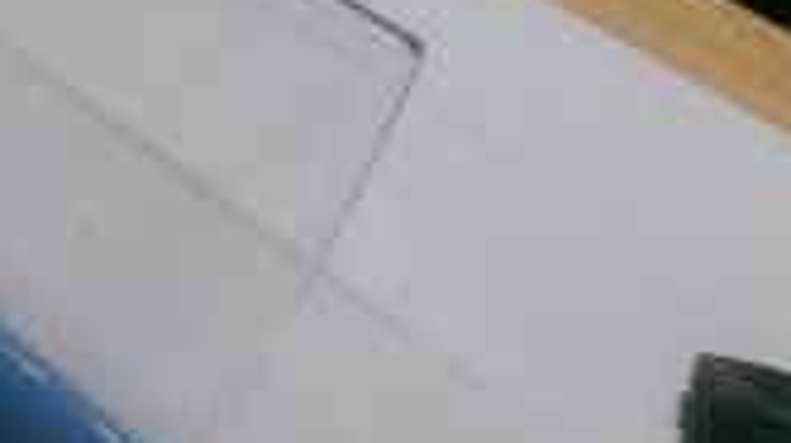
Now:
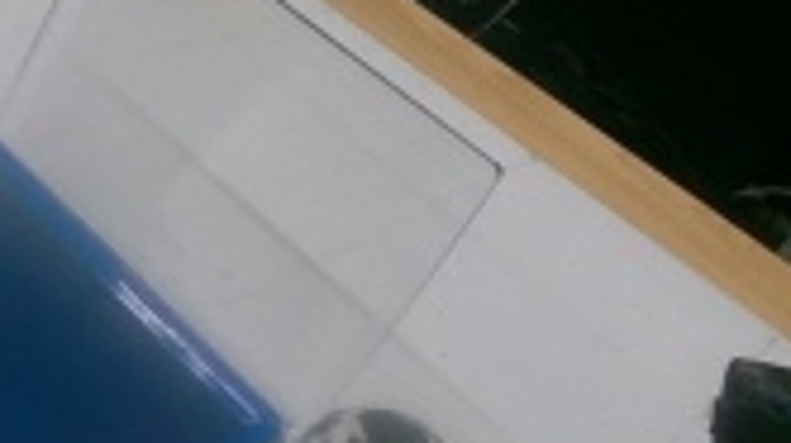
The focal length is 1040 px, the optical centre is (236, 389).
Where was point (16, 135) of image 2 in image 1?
out of view
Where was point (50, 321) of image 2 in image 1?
out of view
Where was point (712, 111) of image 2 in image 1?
out of view
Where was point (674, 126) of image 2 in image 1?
out of view
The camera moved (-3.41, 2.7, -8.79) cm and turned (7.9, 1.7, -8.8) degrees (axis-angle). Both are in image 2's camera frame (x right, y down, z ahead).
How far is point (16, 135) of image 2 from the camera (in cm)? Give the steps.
Same point in image 1: out of view, so can't triangulate
Depth ~ 32.2 cm
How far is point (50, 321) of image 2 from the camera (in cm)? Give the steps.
Same point in image 1: out of view, so can't triangulate
Depth ~ 27.0 cm
